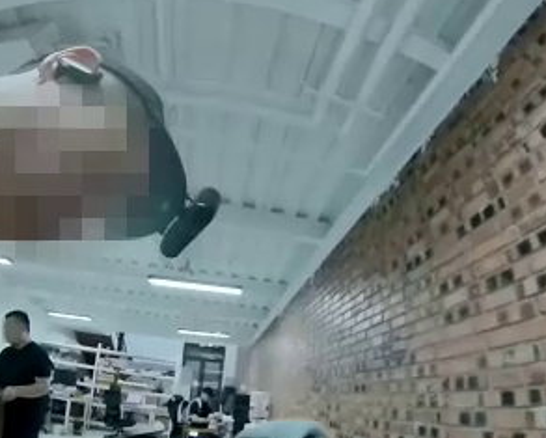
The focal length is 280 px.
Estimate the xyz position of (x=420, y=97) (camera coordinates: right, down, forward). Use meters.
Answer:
(0.643, -0.575, 1.199)

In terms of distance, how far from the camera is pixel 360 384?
1.331m

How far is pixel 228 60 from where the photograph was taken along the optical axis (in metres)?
1.579

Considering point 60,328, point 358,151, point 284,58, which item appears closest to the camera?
point 284,58

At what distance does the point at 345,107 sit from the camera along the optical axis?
57.16 inches

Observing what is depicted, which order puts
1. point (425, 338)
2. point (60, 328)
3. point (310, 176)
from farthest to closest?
point (60, 328)
point (310, 176)
point (425, 338)

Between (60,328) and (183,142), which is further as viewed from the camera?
(60,328)

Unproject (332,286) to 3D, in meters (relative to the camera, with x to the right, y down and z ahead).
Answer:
(0.465, 0.509, 2.111)

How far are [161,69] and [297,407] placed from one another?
2832mm

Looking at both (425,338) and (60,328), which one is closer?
(425,338)

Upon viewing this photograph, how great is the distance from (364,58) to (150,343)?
441.4 cm

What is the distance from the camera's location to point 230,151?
2177 mm

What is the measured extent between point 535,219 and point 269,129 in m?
1.642

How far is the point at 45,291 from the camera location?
3.765 meters

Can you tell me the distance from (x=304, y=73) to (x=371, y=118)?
453mm

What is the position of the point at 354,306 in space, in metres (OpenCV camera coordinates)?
(0.519, 0.536, 1.661)

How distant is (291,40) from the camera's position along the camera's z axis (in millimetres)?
1456

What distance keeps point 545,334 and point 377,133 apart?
1.438 metres

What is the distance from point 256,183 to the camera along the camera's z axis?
2.442 metres

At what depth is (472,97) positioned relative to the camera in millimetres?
1035

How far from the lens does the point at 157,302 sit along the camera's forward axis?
3740 mm

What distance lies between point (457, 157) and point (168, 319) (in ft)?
12.951

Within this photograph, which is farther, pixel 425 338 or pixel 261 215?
pixel 261 215
